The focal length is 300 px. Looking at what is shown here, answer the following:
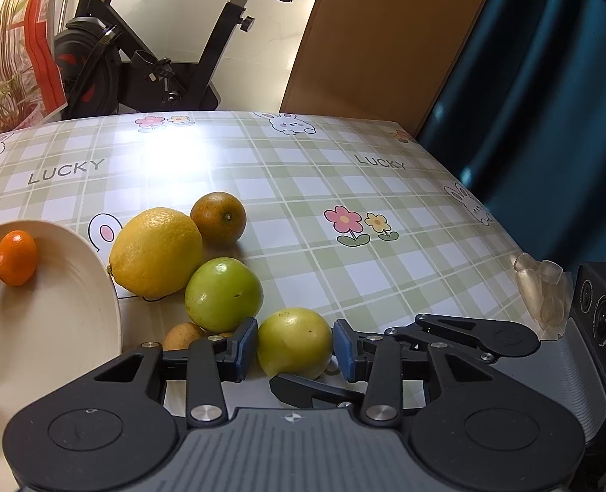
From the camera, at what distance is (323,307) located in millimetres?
220

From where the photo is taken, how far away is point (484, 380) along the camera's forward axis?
0.07 metres

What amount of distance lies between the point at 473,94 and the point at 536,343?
1.784 feet

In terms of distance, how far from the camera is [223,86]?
1071 mm

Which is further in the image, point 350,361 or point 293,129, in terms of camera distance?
point 293,129

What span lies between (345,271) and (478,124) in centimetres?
48.1

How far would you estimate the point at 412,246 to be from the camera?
0.30 meters

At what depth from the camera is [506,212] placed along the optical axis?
0.46m

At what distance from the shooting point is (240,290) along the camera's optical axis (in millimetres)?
163

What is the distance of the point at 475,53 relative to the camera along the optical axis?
0.43 metres

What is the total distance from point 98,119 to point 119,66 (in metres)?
0.75

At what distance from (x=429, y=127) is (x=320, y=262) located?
0.51m

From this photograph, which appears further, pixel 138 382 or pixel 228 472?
pixel 138 382

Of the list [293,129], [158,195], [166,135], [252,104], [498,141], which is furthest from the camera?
[252,104]

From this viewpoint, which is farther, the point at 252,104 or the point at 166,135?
the point at 252,104

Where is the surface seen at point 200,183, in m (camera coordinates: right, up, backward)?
(-0.099, 0.062, -0.273)

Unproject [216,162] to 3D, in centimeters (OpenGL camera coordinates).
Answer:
(-9.3, 9.1, -30.3)

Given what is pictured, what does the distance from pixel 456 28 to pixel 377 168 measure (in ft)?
1.31

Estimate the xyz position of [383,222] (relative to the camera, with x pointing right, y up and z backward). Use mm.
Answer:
(87, 26, -314)

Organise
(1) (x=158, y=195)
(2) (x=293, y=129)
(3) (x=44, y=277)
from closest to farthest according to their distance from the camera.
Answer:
(3) (x=44, y=277), (1) (x=158, y=195), (2) (x=293, y=129)

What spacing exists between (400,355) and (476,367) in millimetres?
26

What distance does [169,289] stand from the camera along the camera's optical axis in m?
0.16

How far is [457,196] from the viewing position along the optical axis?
42.6 cm
